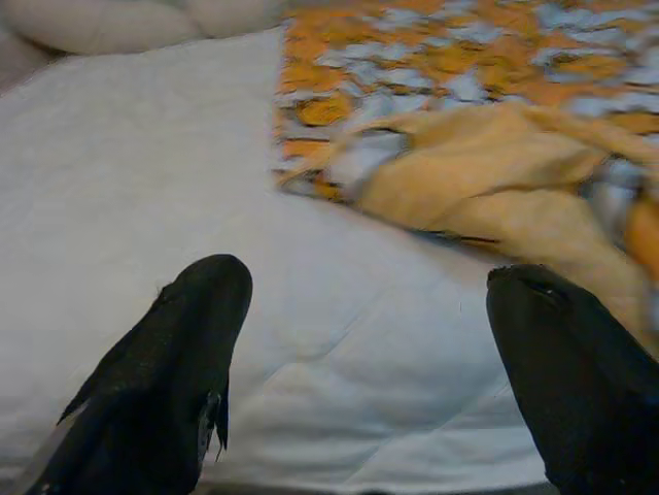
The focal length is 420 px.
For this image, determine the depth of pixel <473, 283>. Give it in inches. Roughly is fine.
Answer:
15 in
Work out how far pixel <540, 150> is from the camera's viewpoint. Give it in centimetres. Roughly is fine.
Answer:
39 cm
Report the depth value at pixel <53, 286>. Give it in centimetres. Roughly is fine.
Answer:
45 cm
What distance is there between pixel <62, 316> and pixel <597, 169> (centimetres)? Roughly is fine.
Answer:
53 cm
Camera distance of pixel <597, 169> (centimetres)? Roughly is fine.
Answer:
37 cm
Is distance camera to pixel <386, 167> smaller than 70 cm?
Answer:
Yes
